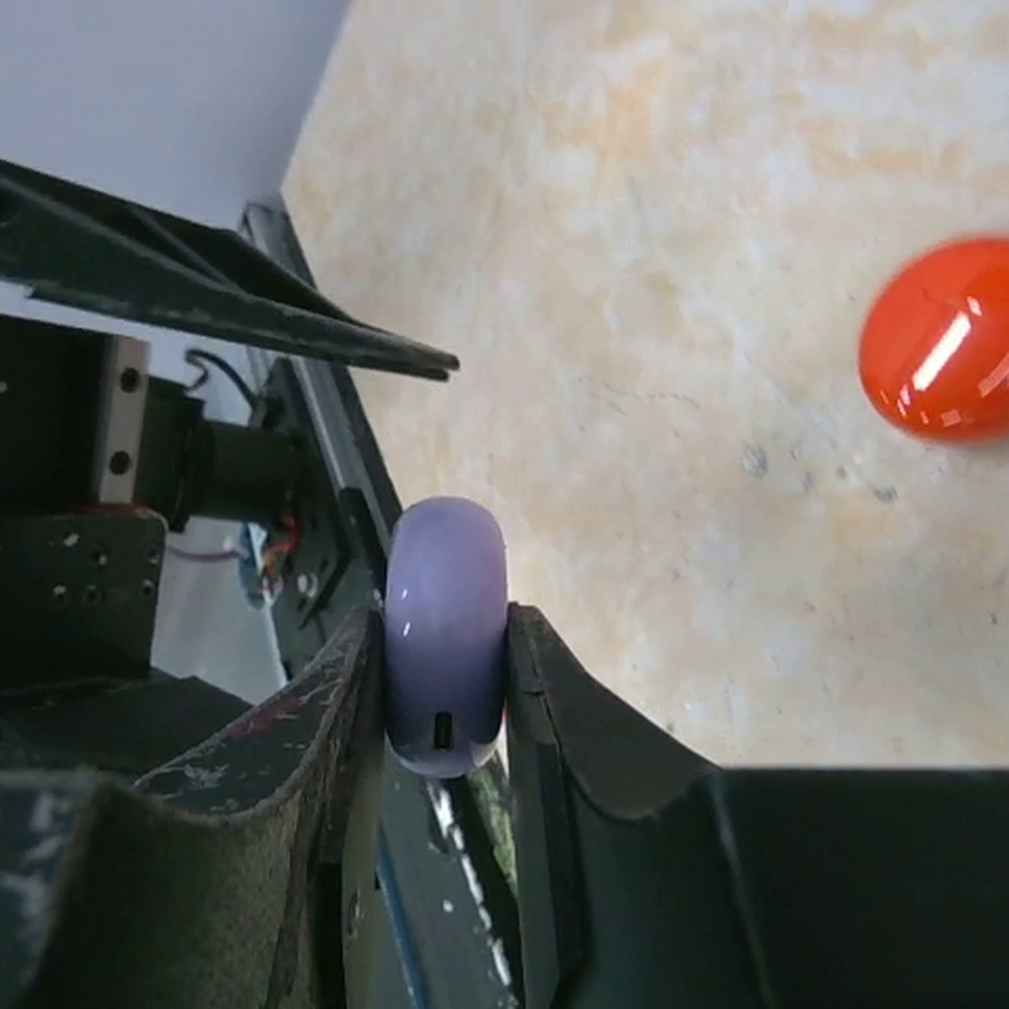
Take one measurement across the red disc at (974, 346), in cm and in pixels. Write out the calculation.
Physical size ≈ 4.6 cm
Opposite edges: (974, 238), (974, 438)
Size in the image = 438 − 238 = 200 px
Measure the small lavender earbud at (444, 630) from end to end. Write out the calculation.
Physical size ≈ 4.5 cm
Opposite edges: (438, 777), (450, 499)
Size in the image = √((450 − 438)² + (777 − 499)²) = 278 px
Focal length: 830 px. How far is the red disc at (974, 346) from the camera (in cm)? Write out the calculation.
Depth = focal length × physical size ÷ size in the image = 830 × 4.6 ÷ 200 = 19.1 cm
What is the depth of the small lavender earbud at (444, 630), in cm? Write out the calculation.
Depth = focal length × physical size ÷ size in the image = 830 × 4.5 ÷ 278 = 13.4 cm
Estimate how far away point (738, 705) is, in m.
0.248
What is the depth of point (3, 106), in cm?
60.7
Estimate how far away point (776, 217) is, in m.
0.258
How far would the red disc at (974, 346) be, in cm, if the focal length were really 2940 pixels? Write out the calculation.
Depth = focal length × physical size ÷ size in the image = 2940 × 4.6 ÷ 200 = 67.6 cm
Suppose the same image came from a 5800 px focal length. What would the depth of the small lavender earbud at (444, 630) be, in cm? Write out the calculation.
Depth = focal length × physical size ÷ size in the image = 5800 × 4.5 ÷ 278 = 93.9 cm
